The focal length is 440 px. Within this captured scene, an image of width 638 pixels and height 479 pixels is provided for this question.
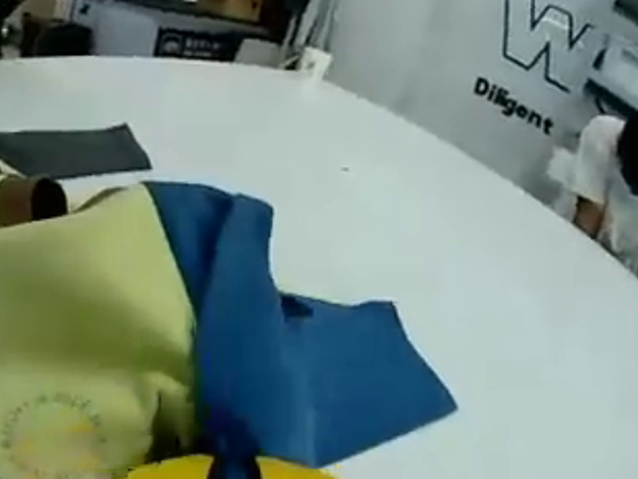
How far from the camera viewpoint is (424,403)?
23.3cm

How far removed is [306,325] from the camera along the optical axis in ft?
0.790

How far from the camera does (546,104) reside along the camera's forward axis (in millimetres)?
2271

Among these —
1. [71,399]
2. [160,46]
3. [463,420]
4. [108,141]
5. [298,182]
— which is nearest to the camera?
[71,399]

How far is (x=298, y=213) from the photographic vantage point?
1.235 ft

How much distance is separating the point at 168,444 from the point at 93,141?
0.318m

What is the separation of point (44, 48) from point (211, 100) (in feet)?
7.222

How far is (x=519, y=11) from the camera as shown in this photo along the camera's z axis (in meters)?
2.193

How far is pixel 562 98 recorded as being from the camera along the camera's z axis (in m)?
2.207

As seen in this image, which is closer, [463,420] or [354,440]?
[354,440]

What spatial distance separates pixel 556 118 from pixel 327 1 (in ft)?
5.004

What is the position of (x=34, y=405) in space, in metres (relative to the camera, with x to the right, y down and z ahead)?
(-0.091, 0.055, 0.113)

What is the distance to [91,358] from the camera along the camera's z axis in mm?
124

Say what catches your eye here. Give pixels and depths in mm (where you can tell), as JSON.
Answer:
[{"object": "template", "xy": [58, 145], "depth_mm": 327}, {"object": "blue panel", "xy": [308, 354]}, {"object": "yellow panel", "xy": [50, 341], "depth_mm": 121}]

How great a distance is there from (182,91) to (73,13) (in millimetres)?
2427

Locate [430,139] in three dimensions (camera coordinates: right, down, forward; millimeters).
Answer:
(262, -226, 967)

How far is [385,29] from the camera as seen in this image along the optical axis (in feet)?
7.924

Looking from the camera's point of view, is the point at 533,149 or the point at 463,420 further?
the point at 533,149
